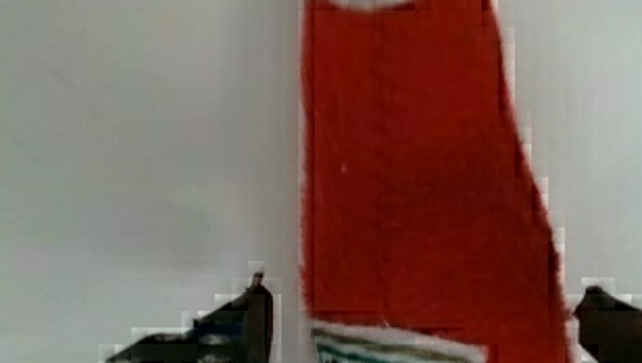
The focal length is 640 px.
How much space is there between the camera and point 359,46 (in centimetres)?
18.0

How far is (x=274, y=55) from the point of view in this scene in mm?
197

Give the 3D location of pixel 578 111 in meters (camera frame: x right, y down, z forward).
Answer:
(0.078, -0.021, 0.198)

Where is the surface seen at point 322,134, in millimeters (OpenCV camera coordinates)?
(0, -13, 181)

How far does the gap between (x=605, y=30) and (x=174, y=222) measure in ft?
0.47

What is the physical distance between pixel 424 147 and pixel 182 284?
8.5 cm

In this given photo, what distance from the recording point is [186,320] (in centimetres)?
19.7

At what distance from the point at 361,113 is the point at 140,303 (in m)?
0.09

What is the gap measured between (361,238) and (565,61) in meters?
0.08

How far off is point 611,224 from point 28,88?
7.16 inches

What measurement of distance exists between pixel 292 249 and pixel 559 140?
88 mm

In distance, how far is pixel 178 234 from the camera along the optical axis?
0.20 m

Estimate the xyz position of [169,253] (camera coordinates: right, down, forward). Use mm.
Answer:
(-47, 22, 197)

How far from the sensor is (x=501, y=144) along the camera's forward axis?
6.94 inches

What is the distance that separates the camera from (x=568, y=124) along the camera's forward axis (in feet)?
0.65

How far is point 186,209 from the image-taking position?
197mm

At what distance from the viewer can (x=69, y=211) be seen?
0.20m

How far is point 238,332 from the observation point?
0.13 meters
